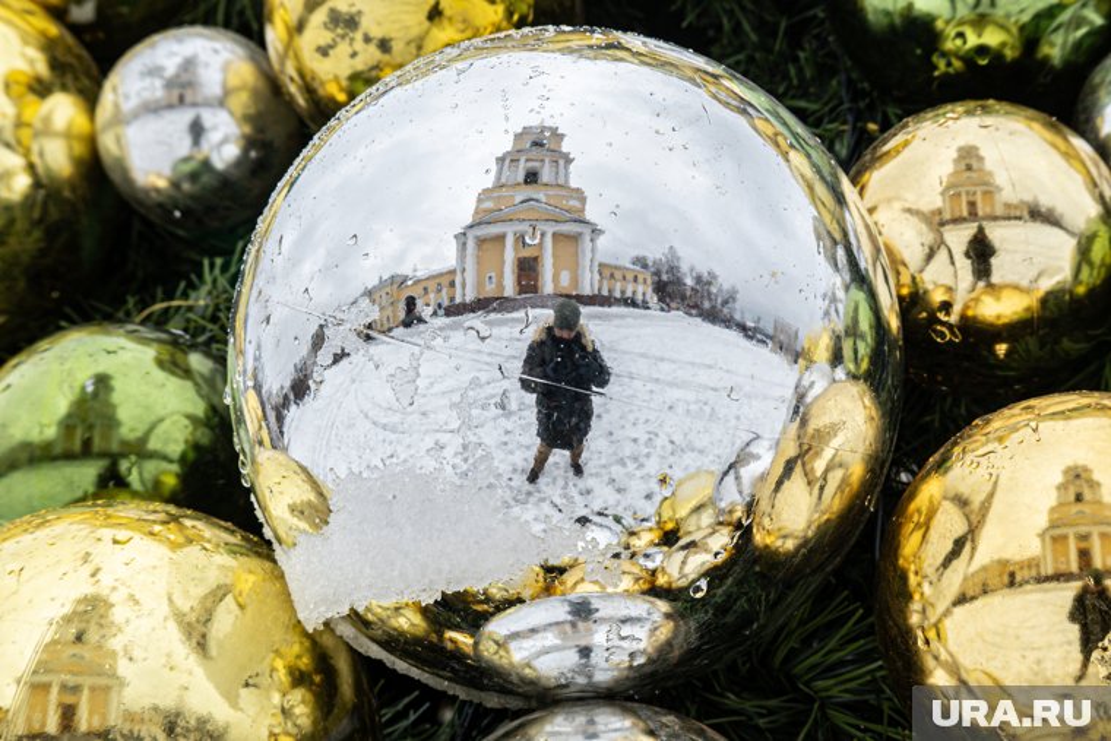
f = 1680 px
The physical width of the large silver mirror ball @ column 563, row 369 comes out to 0.250 meters.
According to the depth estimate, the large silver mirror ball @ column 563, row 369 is 0.585 meters from the camera.
